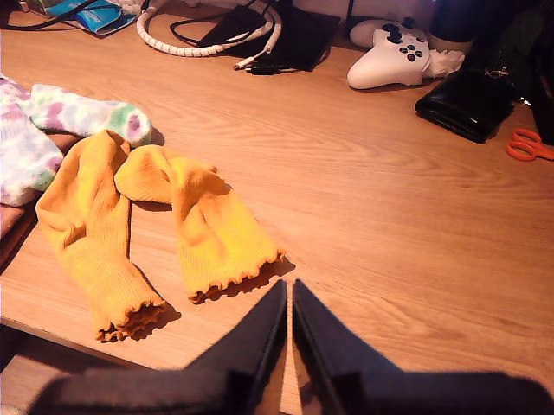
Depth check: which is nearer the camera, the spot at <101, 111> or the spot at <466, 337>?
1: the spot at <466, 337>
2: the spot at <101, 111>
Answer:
1
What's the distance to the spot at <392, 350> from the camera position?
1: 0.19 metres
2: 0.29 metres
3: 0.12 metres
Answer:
2
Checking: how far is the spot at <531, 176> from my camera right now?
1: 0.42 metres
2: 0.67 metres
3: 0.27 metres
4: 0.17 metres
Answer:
1
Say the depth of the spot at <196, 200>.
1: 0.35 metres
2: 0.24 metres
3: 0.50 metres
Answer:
1
